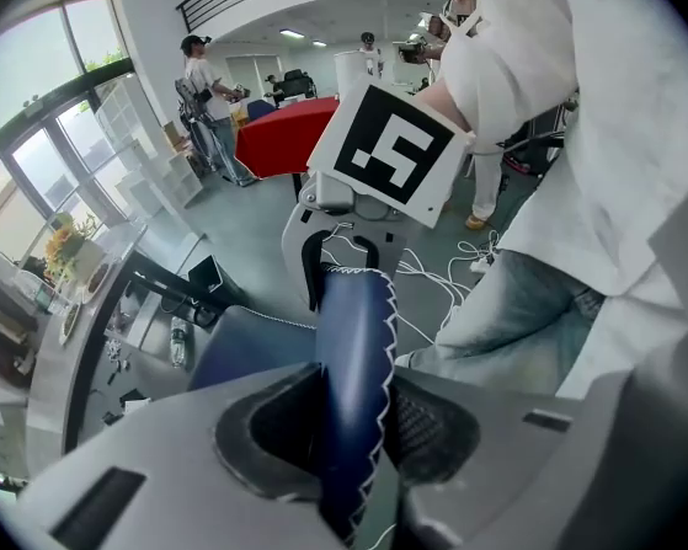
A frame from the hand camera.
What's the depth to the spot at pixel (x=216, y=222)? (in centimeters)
162 cm

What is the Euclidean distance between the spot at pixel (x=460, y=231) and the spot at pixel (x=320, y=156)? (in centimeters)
139 cm

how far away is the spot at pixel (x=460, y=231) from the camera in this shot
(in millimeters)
1175 mm

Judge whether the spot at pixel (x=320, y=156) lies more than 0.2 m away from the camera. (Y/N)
N

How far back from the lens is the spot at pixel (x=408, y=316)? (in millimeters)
916 mm

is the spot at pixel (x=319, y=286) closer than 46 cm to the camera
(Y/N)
Y

